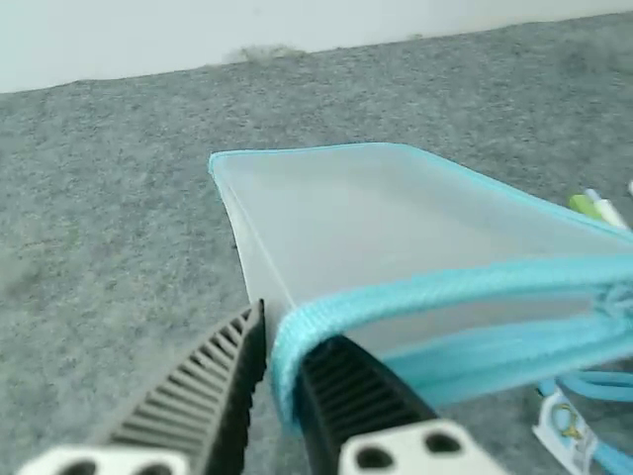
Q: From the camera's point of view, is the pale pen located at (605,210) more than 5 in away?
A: yes
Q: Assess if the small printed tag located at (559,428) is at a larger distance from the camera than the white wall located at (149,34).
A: no
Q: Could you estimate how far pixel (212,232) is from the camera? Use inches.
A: around 10.8 in
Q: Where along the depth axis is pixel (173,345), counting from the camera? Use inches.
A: around 8.7 in
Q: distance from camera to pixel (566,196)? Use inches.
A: around 11.2 in
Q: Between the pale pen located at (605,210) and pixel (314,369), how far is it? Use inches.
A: around 9.6 in
